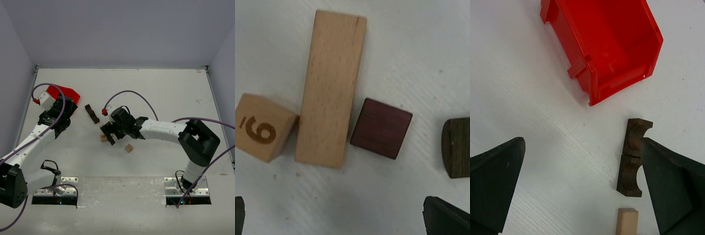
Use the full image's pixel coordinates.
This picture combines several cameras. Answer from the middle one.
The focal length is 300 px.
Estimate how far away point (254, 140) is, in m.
0.164
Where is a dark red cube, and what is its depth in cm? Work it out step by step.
Position in the image: (381, 128)
Endpoints: (358, 120), (403, 136)
Size in pixels = sqrt((403 - 358)^2 + (136 - 120)^2) = 48 px
Actual size ≈ 2.8 cm
Depth = focal length * actual size / size in pixels = 300 * 2.8 / 48 = 17.5 cm
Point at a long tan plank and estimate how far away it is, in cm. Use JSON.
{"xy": [331, 88], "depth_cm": 17.1}
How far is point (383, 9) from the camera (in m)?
0.175
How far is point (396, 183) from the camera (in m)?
0.192
